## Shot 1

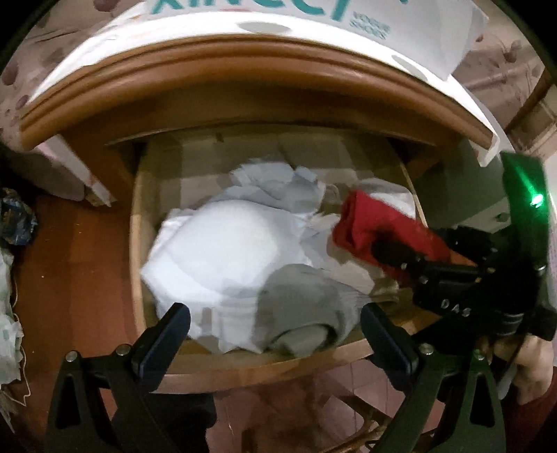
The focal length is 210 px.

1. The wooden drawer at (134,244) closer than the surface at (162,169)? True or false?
true
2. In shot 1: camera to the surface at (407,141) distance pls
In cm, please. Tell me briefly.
Approximately 25.5 cm.
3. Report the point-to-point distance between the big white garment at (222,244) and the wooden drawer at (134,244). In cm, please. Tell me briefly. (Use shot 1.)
Estimated: 10.2 cm.
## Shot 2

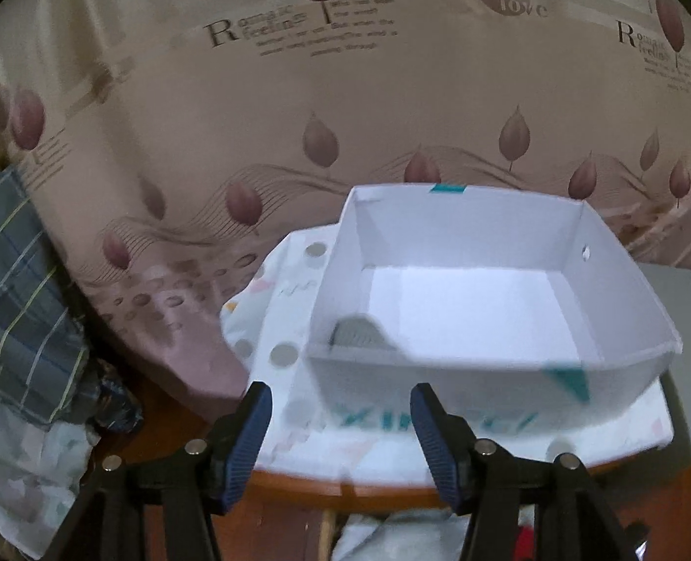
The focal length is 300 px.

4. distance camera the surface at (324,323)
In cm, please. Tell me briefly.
Estimated at 21.8 cm.
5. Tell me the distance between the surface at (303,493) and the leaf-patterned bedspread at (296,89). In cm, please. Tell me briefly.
Roughly 46.4 cm in a straight line.
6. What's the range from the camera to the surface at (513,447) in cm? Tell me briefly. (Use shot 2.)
Its depth is about 19.6 cm.
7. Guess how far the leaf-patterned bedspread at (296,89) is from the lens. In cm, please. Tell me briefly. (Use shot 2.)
Somewhere near 35.3 cm.
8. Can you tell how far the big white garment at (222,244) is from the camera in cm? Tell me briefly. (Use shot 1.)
I'd say 17.5 cm.
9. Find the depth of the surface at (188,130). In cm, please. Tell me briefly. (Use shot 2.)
Depth: 37.0 cm.
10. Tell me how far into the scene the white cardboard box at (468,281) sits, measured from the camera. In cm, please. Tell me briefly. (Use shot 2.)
It's about 35.6 cm away.
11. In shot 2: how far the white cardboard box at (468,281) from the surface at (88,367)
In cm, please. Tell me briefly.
Around 89.1 cm, point to point.
